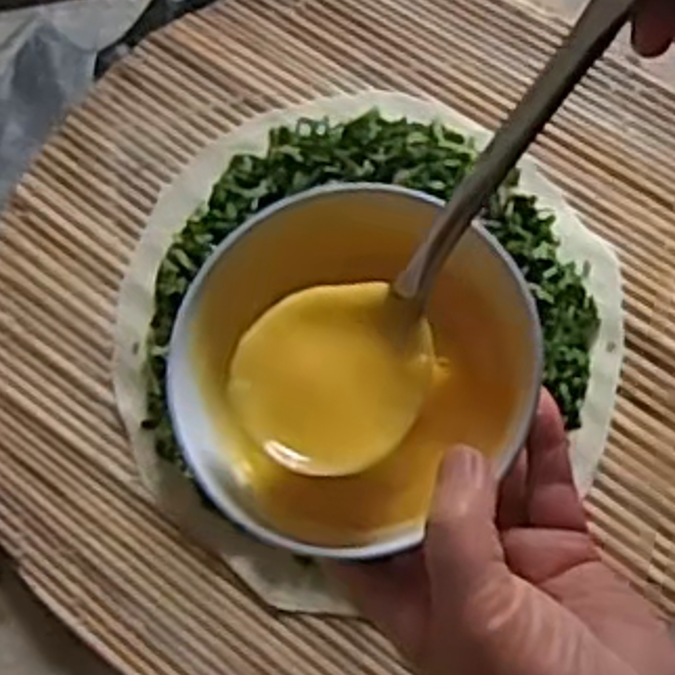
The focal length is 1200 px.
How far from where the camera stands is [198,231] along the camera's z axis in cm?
60.7

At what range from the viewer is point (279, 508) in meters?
0.43

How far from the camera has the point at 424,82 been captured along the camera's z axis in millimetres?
620

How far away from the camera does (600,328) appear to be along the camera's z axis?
1.881 ft

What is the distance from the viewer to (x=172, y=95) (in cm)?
63.9

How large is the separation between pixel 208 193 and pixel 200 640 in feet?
0.72

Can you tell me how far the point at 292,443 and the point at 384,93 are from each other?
277 millimetres

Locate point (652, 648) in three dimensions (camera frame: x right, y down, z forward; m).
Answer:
(0.102, 0.101, 0.383)

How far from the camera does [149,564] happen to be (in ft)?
1.94

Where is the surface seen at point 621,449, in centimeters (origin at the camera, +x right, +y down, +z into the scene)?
(13.7, 5.4, 56.8)

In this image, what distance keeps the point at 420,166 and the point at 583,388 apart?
0.14 meters

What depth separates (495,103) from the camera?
0.61 metres

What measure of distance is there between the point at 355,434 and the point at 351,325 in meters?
0.04

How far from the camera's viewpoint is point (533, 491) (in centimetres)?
42.3

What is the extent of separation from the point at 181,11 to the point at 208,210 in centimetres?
13.0

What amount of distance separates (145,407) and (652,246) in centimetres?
26.3

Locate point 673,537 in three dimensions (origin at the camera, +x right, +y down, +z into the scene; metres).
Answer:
(0.159, 0.095, 0.557)

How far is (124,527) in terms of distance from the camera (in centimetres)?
59.6
